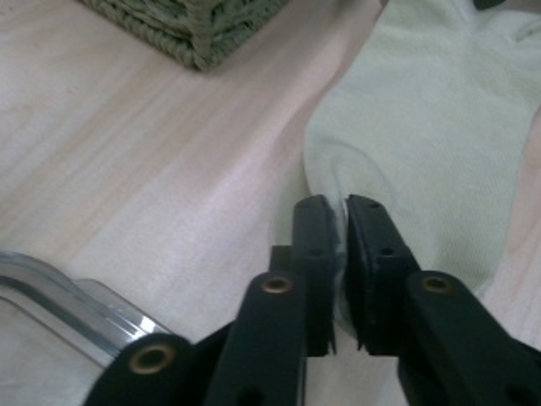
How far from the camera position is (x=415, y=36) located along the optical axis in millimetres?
162

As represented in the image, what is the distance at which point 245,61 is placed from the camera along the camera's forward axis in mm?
148

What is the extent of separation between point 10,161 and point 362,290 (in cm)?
11.2

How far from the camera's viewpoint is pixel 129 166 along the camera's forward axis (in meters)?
0.12

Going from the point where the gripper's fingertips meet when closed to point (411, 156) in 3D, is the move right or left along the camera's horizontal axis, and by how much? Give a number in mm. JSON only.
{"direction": "right", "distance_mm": 30}

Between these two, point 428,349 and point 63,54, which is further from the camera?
point 63,54

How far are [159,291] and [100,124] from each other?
0.201 feet

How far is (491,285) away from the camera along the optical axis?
0.11 m

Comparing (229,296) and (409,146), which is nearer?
(229,296)

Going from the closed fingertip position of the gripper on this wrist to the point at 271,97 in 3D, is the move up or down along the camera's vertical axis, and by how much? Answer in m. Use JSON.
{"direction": "up", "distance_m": 0.047}

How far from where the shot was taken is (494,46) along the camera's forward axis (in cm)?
16.7

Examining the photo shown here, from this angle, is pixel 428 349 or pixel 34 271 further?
pixel 34 271

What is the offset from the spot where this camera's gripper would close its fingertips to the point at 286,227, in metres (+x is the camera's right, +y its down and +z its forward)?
(-0.014, 0.001, 0.007)

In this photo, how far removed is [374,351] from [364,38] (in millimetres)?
141

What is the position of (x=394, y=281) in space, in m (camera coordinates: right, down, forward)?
(0.025, 0.016, 0.071)

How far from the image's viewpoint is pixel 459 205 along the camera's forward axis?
0.12 metres

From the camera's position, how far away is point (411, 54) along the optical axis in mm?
158

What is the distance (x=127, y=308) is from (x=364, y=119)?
0.10 metres

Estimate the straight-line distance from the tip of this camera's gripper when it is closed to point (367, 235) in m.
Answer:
0.03

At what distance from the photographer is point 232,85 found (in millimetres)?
142

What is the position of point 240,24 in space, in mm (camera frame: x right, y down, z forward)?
(-11, -69, 141)

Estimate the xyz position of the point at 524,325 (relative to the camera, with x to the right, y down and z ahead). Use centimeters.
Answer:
(8.3, 4.0, 11.3)

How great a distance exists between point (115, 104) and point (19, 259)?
5.9cm

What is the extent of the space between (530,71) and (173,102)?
0.16 metres

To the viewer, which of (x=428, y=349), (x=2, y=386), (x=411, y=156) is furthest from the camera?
(x=411, y=156)

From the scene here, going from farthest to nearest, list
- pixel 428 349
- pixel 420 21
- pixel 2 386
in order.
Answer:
pixel 420 21 > pixel 2 386 > pixel 428 349

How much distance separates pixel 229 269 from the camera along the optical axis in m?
0.11
